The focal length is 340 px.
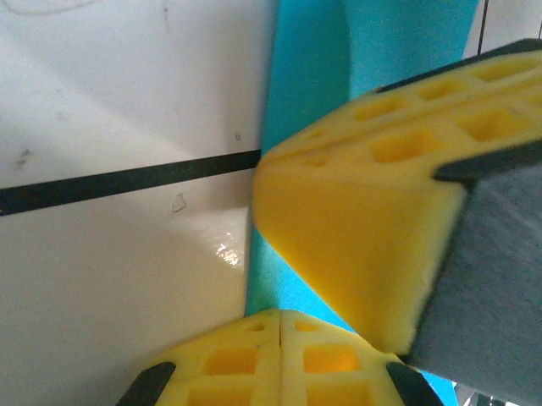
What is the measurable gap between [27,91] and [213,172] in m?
0.034

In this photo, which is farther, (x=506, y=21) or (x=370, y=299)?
(x=506, y=21)

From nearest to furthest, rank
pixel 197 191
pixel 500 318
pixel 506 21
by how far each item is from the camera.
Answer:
pixel 500 318 < pixel 197 191 < pixel 506 21

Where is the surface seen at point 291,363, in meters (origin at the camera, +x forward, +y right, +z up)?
(0.064, 0.004, -0.030)

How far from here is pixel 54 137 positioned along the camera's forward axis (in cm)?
5.0

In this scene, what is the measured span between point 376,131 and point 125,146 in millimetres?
44

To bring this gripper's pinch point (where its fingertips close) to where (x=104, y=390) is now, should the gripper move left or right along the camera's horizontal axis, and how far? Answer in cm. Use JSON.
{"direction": "left", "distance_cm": 3.3}

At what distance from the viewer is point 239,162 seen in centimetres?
7.4

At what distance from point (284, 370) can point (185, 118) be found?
5.1 centimetres

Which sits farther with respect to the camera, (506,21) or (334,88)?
(506,21)

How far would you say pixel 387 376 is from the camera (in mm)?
60

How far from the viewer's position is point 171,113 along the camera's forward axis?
0.061m

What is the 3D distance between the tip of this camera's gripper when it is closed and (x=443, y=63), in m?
0.110

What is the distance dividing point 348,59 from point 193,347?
8.0 cm

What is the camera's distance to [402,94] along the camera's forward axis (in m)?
0.072

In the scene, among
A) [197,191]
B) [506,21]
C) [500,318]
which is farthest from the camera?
[506,21]

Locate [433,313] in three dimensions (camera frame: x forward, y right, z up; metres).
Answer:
(0.050, 0.025, -0.016)

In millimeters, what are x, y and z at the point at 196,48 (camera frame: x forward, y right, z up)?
(62, -14, 29)

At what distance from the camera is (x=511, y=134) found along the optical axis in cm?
4.7

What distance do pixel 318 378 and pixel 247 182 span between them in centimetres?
4.2

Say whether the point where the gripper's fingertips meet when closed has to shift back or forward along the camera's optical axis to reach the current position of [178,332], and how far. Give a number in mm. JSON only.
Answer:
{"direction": "back", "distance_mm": 21}

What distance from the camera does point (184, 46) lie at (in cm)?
6.0

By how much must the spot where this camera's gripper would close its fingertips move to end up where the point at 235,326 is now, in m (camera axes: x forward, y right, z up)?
(-0.014, -0.010, 0.005)

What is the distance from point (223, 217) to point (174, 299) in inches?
0.79

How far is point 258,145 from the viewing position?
3.02 inches

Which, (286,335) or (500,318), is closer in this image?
(500,318)

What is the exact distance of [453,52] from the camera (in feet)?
0.410
